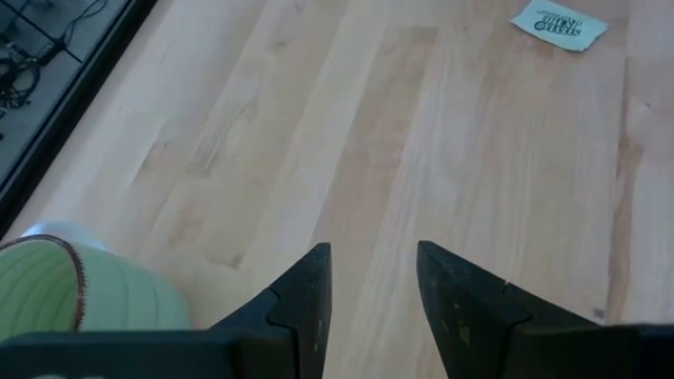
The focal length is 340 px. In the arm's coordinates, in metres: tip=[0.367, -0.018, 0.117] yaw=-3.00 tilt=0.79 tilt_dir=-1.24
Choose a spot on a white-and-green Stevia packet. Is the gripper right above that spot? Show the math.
White-and-green Stevia packet: at (562, 26)
Where the gripper would land: (391, 299)
Offset right in the image ≈ 0.148 m
Offset up in the image ≈ 0.205 m
Image right, in the arm's axes = (cos(yaw), sin(yaw)) = (cos(-3.00), sin(-3.00)) = (-0.990, -0.141)
Image up, in the arm's axes = (-sin(yaw), cos(yaw)) = (0.141, -0.990)
Move = offset right · image right + offset up · image up = 0.148 · (-0.990, -0.141) + 0.205 · (0.141, -0.990) = (-0.118, -0.224) m
Goal = tip + move = (0.367, -0.018) + (-0.118, -0.224) = (0.249, -0.242) m
Distance to move = √((-0.118)² + (-0.224)²) = 0.253 m
Lined up (within 0.02 m)? 0.253 ≥ 0.02, so no
